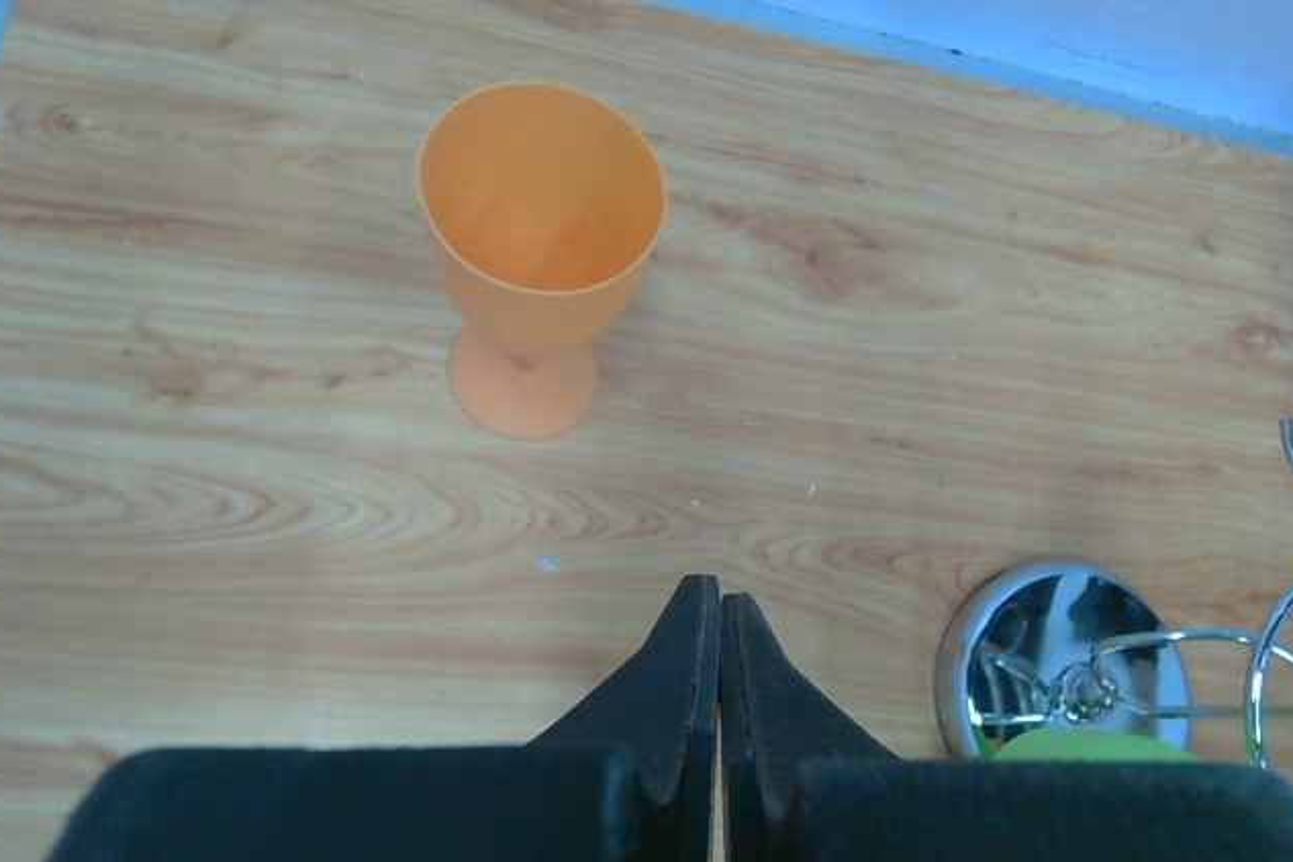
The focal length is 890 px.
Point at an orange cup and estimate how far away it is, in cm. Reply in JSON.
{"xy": [542, 178], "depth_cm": 34.7}
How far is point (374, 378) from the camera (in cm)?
43.1
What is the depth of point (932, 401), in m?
0.506
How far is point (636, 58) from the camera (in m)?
0.514
